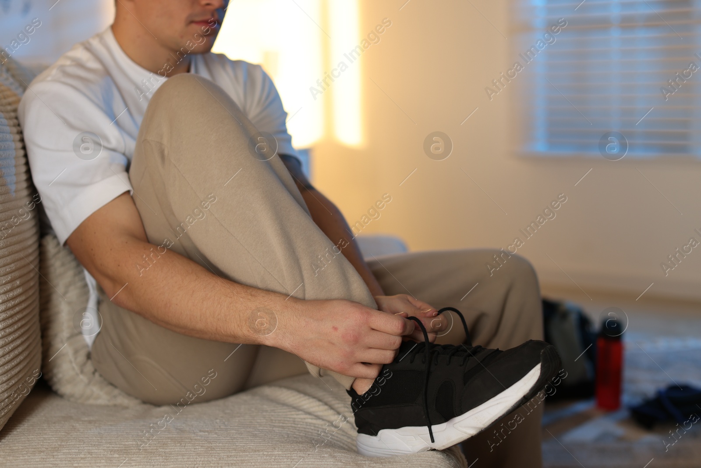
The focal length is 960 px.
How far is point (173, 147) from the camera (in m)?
1.479
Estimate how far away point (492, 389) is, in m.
1.348
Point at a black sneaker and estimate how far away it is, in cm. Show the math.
Pixel: (447, 393)
Endpoints: (356, 424), (556, 355)
Size in the image = sqrt((556 - 356)^2 + (424 - 355)^2) = 212 px
Real size: about 30.8 cm
Depth = focal length * real size / size in the image = 960 * 30.8 / 212 = 139.5 cm
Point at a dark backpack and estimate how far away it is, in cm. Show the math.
Pixel: (571, 347)
Endpoints: (561, 301), (581, 397)
Size in the image = sqrt((581 - 561)^2 + (397 - 301)^2) = 98 px
Real size: about 25.6 cm
Depth = focal length * real size / size in the image = 960 * 25.6 / 98 = 250.8 cm
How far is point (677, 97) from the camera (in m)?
3.455
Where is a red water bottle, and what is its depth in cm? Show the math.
Pixel: (609, 365)
Endpoints: (608, 410), (611, 319)
Size in the image = sqrt((611 - 608)^2 + (410 - 319)^2) = 91 px
Real size: about 22.8 cm
Depth = focal length * real size / size in the image = 960 * 22.8 / 91 = 240.5 cm
